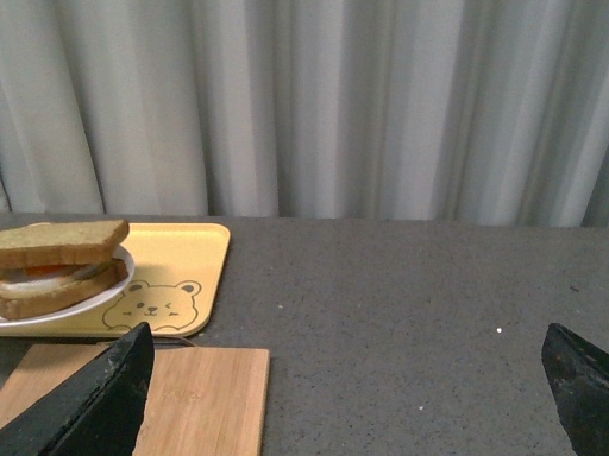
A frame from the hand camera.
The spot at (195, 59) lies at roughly 64 cm from the camera.
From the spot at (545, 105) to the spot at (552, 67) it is 5 cm.
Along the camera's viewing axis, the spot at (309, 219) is 74 cm out.
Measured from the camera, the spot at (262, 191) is 72 cm away.
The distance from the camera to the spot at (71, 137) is 67 cm.
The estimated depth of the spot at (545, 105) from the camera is 65 cm.
